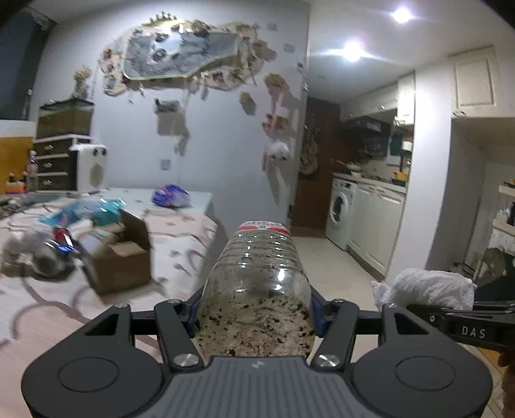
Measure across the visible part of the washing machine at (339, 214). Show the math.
Physical span ≈ 82.5 cm
Edge pixels: (335, 244), (345, 180)
Span in pixels = √((345 - 335)² + (244 - 180)²) = 65 px
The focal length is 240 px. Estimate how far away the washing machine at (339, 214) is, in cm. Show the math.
Distance = focal length · physical span / span in pixels = 240 · 82.5 / 65 = 304.6 cm
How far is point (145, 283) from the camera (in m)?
0.312
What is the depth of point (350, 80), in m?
2.067
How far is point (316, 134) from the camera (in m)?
3.128
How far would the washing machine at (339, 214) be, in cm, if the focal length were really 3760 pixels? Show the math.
Distance = focal length · physical span / span in pixels = 3760 · 82.5 / 65 = 4772.3 cm
